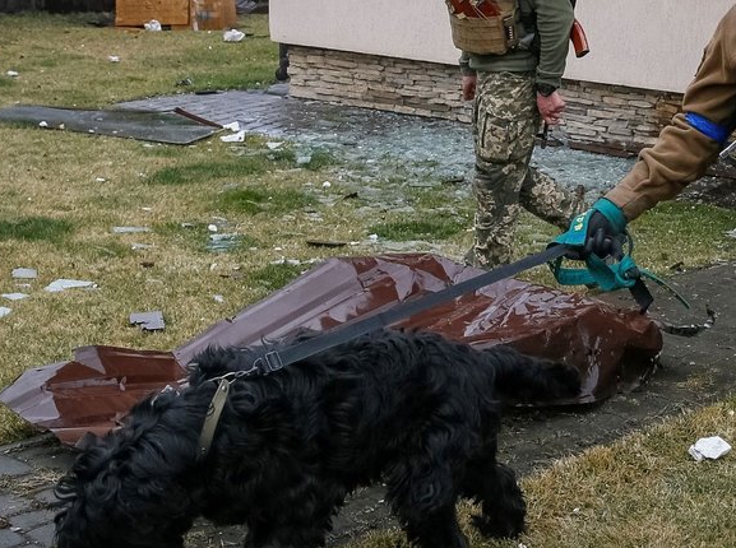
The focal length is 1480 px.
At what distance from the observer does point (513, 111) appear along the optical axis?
711 cm

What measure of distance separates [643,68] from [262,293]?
13.4 feet

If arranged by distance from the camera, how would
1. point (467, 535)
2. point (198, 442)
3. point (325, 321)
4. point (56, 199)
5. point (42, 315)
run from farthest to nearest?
point (56, 199) → point (42, 315) → point (325, 321) → point (467, 535) → point (198, 442)

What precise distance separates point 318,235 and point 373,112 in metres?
4.01

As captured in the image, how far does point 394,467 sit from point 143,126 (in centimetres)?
806

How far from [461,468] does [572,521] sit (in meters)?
0.80

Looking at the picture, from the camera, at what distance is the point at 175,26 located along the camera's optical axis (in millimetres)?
18517

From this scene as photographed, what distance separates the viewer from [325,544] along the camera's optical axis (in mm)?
4733

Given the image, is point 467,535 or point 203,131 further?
point 203,131

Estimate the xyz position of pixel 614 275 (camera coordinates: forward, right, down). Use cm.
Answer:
(431, 72, 1)

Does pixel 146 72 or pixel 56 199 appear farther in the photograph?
pixel 146 72

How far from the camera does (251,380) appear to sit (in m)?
4.05

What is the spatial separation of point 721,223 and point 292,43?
526 centimetres

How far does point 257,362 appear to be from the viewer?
4.09m

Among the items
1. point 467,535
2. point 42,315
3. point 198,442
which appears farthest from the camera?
point 42,315

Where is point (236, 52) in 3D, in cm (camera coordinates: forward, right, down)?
(1626, -144, -243)

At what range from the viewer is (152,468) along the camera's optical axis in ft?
12.9

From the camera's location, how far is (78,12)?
1992 cm

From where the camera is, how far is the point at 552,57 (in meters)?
6.97

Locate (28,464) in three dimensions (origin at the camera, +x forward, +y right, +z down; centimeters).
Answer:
(543, -123, 69)

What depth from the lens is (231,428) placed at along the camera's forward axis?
3.98 meters

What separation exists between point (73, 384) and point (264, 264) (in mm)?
2269

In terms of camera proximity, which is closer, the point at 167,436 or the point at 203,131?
the point at 167,436
